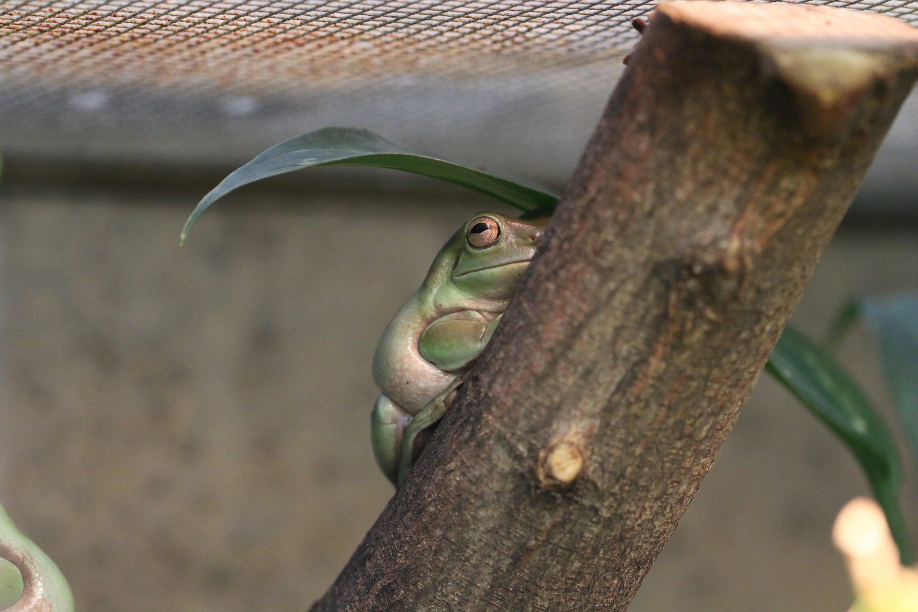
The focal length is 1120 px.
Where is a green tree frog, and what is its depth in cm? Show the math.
Position in the image: (445, 331)
Opposite edges: (377, 462), (508, 217)
Apparent span = √((508 - 377)² + (462 - 217)²) = 278 px
Real span ≈ 6.8 cm
Distance from the camera = focal length × real span / apparent span = 1120 × 6.8 / 278 = 27.4 cm
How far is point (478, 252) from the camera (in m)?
0.274
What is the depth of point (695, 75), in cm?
19.3
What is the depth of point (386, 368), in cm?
27.8
